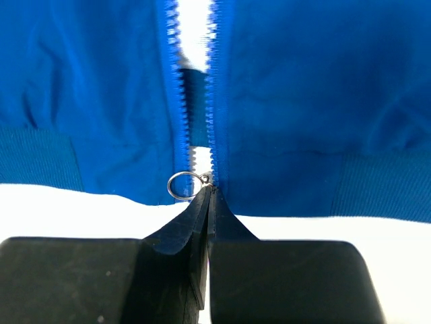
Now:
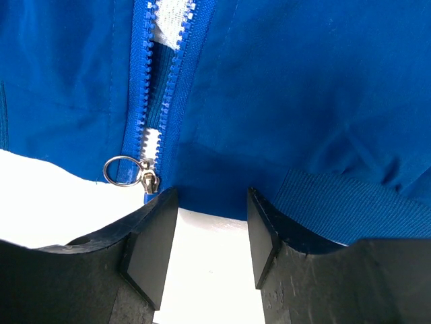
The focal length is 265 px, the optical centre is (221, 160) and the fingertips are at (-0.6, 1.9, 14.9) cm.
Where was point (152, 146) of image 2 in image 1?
[205, 162]
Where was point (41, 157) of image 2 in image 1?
[110, 192]
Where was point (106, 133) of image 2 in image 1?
[158, 161]
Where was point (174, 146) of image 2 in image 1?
[226, 157]
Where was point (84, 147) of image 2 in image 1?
[142, 176]
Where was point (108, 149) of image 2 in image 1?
[162, 174]
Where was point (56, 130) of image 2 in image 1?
[117, 167]
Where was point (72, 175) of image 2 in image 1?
[137, 202]
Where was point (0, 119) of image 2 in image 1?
[73, 167]
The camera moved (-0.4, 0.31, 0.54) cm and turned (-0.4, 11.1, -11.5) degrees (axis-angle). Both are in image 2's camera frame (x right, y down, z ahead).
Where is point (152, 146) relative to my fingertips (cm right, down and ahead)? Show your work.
Match in image 1: (205, 162)
Lens distortion: small
With the camera's turn undone = (205, 162) rotated by (0.4, -11.1, 11.5) degrees = (153, 152)
Parallax in y = 152 - 146 = 6 px, too small to triangulate
Estimated depth ≈ 13.6 cm
Right of the camera = (x - centre x) · depth / focal length = (152 - 221) · 13.6 / 265 = -3.5 cm
Down from the camera = (y - centre y) · depth / focal length = (146 - 160) · 13.6 / 265 = -0.7 cm
Offset = (right, down, depth) - fingertips = (-3.5, -0.7, 13.6) - (-0.6, 1.9, 14.9) = (-2.9, -2.6, -1.3) cm
If I closed now, would that point be between the fingertips? no
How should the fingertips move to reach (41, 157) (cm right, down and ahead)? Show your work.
Match in image 1: (110, 192)
Lens distortion: small
With the camera's turn undone = (110, 192) rotated by (0.4, -11.1, 11.5) degrees = (39, 163)
Parallax in y = 163 - 157 = 6 px, too small to triangulate
Estimated depth ≈ 14.0 cm
Right of the camera = (x - centre x) · depth / focal length = (41 - 221) · 14.0 / 265 = -9.5 cm
Down from the camera = (y - centre y) · depth / focal length = (157 - 160) · 14.0 / 265 = -0.2 cm
Offset = (right, down, depth) - fingertips = (-9.5, -0.2, 14.0) - (-0.6, 1.9, 14.9) = (-8.9, -2.1, -0.9) cm
If I closed now, would that point be between the fingertips? no
